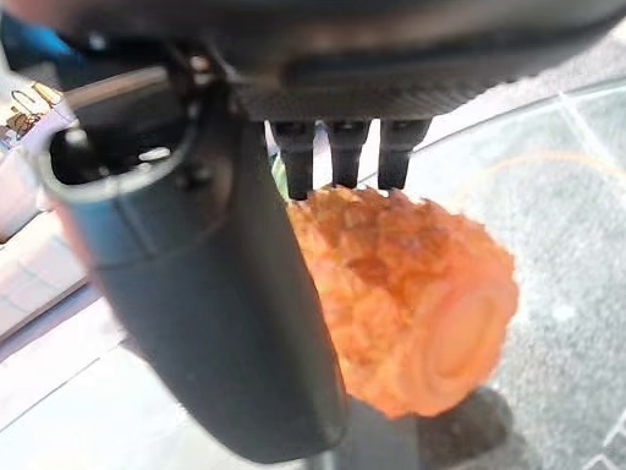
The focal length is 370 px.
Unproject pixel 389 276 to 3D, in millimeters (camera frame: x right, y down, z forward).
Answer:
(24, 13, 119)

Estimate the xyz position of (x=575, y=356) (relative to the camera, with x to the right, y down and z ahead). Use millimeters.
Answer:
(97, 45, 139)

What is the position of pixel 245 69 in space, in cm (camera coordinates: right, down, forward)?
(-1.0, -2.3, 5.1)

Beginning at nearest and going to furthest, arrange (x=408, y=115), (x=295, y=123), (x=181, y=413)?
(x=408, y=115) → (x=295, y=123) → (x=181, y=413)

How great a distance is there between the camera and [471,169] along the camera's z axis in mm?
233

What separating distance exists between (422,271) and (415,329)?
1.9cm

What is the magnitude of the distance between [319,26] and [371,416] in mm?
170

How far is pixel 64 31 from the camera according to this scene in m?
0.045

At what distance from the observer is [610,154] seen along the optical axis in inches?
7.06

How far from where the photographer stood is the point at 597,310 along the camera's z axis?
0.144 metres

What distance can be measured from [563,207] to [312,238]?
13.1 centimetres

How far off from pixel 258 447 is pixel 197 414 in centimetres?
1.5

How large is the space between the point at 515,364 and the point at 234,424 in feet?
0.423

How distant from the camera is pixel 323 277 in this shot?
0.123 meters

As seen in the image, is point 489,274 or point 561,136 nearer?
point 489,274

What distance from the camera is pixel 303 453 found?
0.077m

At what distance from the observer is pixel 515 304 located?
0.432 ft

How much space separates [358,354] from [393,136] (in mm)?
71

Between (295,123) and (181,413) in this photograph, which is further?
(181,413)

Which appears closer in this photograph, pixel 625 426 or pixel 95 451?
pixel 625 426

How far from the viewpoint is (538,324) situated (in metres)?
0.154

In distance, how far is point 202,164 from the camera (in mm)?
46

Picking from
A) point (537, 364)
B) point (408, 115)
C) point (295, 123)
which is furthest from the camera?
point (537, 364)
